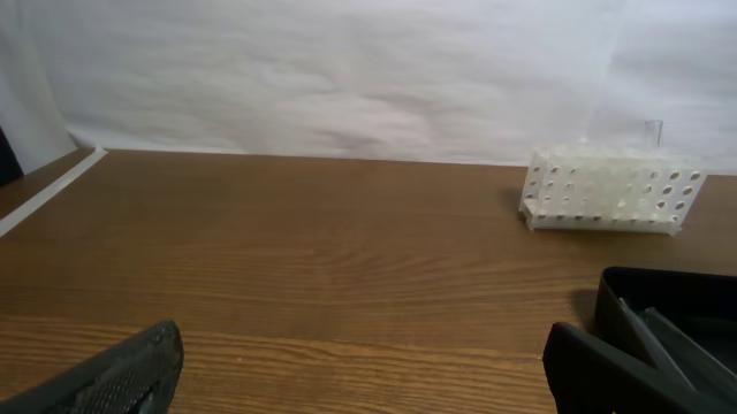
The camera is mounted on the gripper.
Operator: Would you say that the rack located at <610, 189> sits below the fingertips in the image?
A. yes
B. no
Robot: B
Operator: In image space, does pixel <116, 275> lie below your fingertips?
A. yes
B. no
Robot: B
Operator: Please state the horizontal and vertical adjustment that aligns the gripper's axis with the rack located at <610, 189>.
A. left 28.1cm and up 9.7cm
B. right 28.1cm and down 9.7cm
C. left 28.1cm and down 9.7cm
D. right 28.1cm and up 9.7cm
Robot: B
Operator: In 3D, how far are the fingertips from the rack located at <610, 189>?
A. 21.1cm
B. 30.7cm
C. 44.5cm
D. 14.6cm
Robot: C
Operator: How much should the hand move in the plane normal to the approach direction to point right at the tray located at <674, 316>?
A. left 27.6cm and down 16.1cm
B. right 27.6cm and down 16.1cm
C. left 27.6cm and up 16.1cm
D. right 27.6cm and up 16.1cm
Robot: B
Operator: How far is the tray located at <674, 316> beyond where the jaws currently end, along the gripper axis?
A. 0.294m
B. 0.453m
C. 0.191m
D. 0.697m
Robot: C
